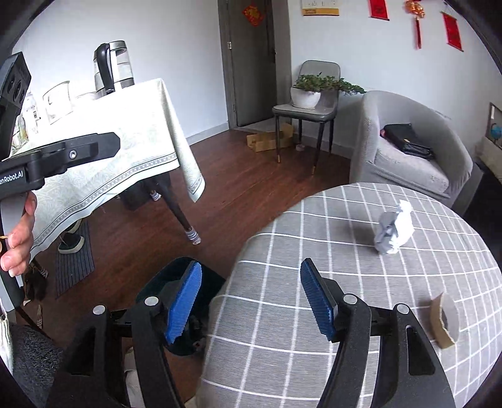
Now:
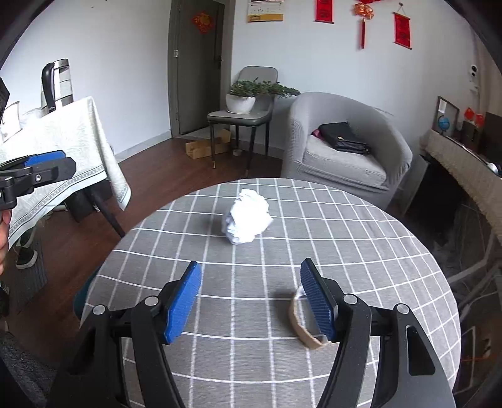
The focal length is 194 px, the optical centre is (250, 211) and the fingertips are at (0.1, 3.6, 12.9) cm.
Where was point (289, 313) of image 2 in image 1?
[433, 319]
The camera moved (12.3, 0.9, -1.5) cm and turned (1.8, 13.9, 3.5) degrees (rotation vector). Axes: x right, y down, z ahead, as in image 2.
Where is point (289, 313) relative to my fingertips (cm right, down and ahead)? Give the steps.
Match in image 1: (433, 319)
Lens distortion: too large to triangulate
Estimated depth ≈ 15.8 cm
Right of the camera ≈ 3.6 cm
Down from the camera ≈ 9.3 cm
From the fingertips = (right, down, depth) - fingertips = (3.6, 9.3, 15.8) - (0.1, 3.6, 12.9) = (3.5, 5.7, 2.9) cm
Would closing now pinch that exact spot? no
